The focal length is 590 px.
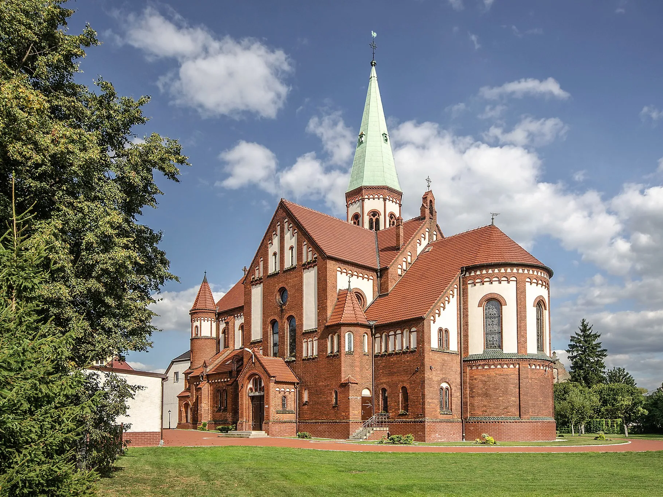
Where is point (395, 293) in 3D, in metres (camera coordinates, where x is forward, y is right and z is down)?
(38.56, 4.21, 2.93)

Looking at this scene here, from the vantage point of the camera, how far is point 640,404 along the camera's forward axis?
5032cm

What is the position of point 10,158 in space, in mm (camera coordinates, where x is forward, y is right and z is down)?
(17690, -9451, -2661)

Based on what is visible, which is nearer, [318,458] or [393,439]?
[318,458]

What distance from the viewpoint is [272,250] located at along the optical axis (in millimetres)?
42342

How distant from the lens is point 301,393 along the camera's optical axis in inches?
1485

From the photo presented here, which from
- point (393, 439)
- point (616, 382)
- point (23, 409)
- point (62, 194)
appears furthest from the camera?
point (616, 382)

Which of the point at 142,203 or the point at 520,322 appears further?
the point at 520,322

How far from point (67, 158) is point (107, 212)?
2.00 meters

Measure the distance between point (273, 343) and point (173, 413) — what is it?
2657cm

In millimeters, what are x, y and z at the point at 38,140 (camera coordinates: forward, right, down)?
(17051, -8324, -3075)

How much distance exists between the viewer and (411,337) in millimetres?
34015

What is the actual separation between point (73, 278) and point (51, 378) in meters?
6.16

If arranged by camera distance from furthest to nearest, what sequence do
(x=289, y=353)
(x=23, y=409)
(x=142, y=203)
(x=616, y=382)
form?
(x=616, y=382) > (x=289, y=353) > (x=142, y=203) > (x=23, y=409)

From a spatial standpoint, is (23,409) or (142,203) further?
(142,203)

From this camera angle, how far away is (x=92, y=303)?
63.6ft

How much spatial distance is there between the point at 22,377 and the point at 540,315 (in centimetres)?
3050

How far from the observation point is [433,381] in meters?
33.1

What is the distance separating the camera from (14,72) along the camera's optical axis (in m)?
18.1

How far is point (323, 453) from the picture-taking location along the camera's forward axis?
23547 millimetres

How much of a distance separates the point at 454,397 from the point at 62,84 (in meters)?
25.5

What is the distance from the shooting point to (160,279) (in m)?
22.2

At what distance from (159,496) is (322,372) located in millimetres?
21608
